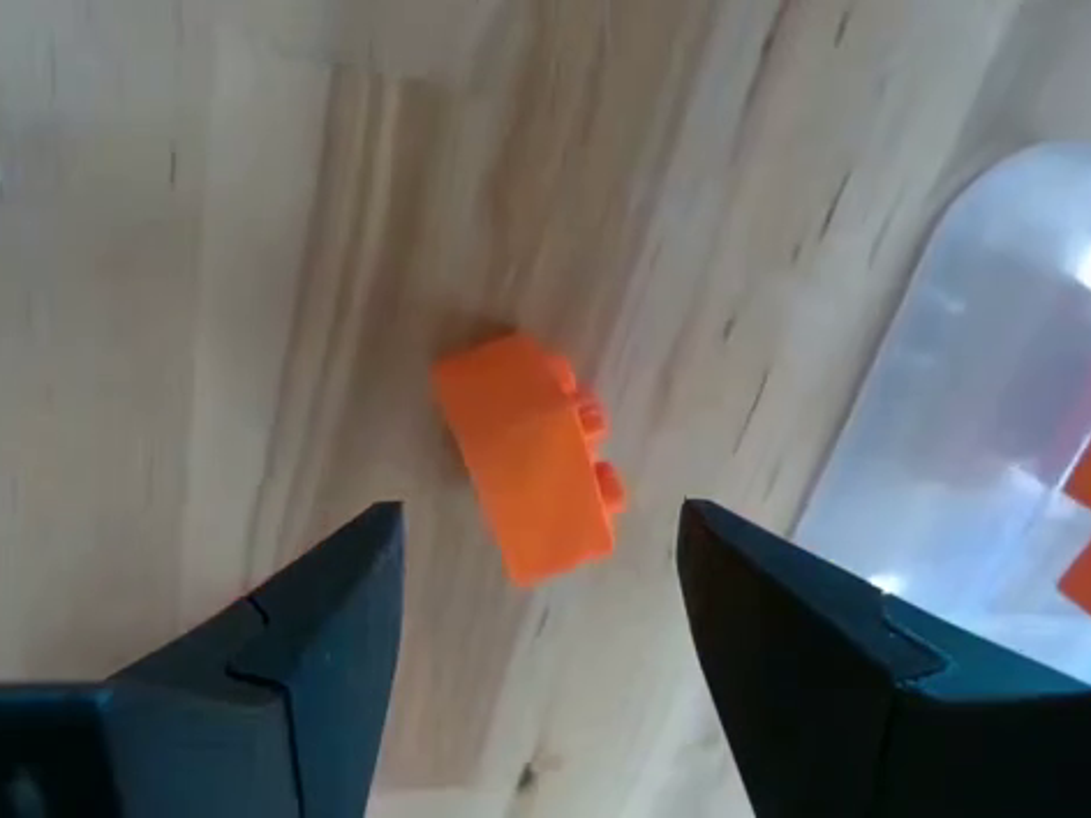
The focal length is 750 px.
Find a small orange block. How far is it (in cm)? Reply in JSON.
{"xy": [530, 458], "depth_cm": 12.2}
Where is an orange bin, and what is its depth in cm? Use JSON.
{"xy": [1020, 382], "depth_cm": 18.0}
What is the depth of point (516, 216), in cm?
13.4
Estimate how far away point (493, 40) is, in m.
0.120
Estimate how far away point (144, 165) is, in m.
0.117
